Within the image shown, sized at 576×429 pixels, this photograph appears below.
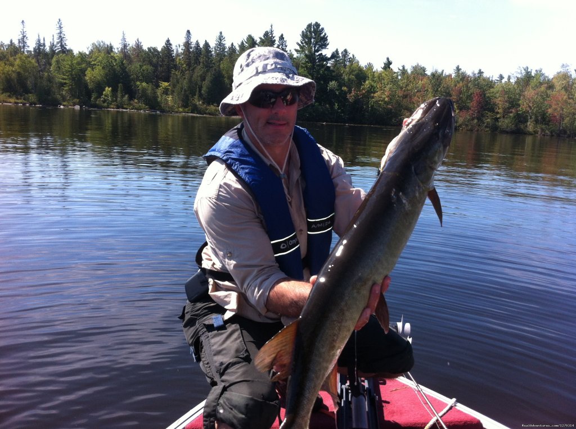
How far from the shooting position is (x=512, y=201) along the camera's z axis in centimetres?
1620

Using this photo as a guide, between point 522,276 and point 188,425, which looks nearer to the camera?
point 188,425

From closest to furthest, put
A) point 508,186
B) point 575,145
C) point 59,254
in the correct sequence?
point 59,254 → point 508,186 → point 575,145

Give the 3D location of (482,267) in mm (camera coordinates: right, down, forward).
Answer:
(3668, 1000, 9188)

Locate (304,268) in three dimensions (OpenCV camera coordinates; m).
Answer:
(0.13, 0.42, 3.83)

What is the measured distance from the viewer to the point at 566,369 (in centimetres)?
596

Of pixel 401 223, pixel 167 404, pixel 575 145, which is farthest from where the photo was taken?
pixel 575 145

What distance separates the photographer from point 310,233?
12.4ft

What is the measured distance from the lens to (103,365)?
5555 mm

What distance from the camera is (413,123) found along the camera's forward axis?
9.47 ft

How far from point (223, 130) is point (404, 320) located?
40.7 m

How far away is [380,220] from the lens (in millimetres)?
2604

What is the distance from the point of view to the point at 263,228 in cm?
353

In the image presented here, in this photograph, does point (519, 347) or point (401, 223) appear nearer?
point (401, 223)

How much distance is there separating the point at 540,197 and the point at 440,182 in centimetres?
359

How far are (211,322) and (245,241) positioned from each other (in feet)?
2.33

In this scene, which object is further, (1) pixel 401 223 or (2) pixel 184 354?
(2) pixel 184 354

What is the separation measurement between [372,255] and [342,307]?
314mm

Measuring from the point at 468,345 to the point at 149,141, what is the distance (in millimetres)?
27755

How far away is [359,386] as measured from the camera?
140 inches

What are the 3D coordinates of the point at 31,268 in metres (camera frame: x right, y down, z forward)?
(-4.27, 0.89, 8.11)

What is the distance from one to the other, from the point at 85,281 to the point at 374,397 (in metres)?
5.63

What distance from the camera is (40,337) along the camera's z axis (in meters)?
6.04
